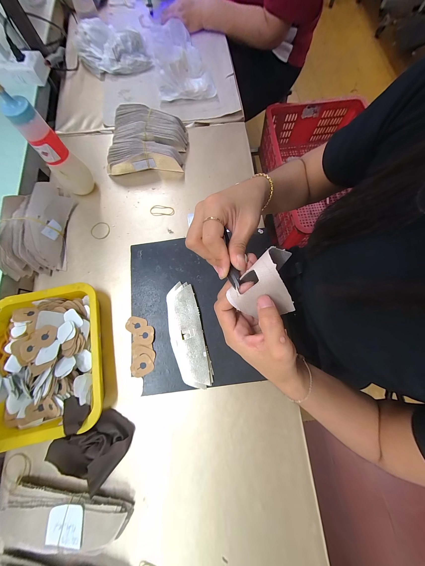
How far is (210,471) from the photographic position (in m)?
0.324

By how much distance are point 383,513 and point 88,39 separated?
2.227m

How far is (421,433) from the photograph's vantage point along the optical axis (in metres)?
0.186

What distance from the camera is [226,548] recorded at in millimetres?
295

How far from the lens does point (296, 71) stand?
75.8 cm

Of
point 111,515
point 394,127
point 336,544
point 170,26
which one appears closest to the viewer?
point 394,127

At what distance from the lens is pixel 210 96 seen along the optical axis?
53.3cm

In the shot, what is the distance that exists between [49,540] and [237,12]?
1.283 meters

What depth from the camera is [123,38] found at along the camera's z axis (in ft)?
1.762

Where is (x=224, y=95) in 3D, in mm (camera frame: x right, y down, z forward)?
(33, -543, 541)

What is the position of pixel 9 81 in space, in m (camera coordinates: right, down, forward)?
(-0.549, -0.545, 0.506)

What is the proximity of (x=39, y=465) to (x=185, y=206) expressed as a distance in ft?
1.878

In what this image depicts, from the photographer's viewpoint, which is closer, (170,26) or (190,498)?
(190,498)

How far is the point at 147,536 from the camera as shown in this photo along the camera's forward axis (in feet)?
0.978

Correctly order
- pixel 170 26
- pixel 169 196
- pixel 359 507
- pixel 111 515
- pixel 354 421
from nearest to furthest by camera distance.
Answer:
pixel 354 421 < pixel 111 515 < pixel 169 196 < pixel 170 26 < pixel 359 507

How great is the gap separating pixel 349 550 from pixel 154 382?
137.4 cm

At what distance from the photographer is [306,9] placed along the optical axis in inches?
22.65

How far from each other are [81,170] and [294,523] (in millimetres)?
776

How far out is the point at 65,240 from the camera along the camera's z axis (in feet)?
1.430

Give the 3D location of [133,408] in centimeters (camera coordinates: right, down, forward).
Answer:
(-14.8, 23.4, 34.8)

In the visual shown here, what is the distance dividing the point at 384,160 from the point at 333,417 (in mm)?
298

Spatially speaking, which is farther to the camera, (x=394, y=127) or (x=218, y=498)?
(x=218, y=498)

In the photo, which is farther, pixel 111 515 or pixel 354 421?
pixel 111 515
